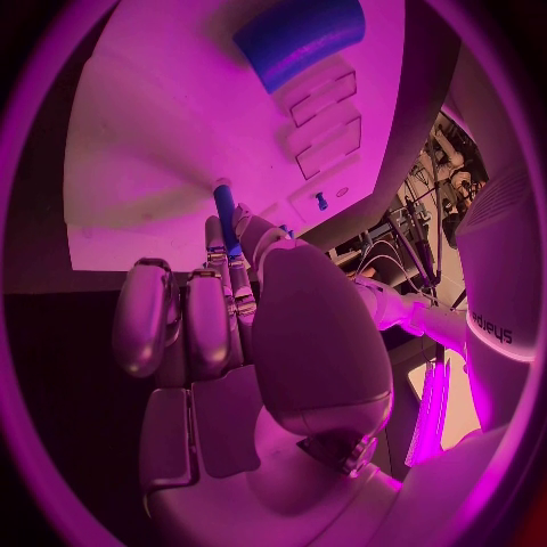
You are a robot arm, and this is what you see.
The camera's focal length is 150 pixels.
Q: How far apart are the surface at [152, 127] and the surface at [202, 141] in real space, point to point? (Unit: centimetres) Number only.
A: 3.8
Q: If I'm looking through this camera, how far away is the surface at [209, 182]? (Unit: centimetres) Number only.
A: 13.0
Q: Report the depth value at the surface at [329, 140]. (Unit: centimetres) Number only.
A: 11.2
Q: camera distance: the surface at [152, 127] less than the surface at [304, 184]?
A: Yes
Q: depth from camera for the surface at [157, 223]
(Unit: centimetres) Number only.
A: 14.2
Q: Where along the depth axis is the surface at [180, 166], counting from the camera? (Unit: centimetres) Number only.
A: 10.2
Q: What's the length of the vector from the surface at [329, 140] to the surface at [304, 184]? (Unit: centimetres) Number only.
A: 7.5
Q: Compute the depth of the surface at [202, 141] in camera coordinates. (Unit: centimetres) Number only.
A: 9.3
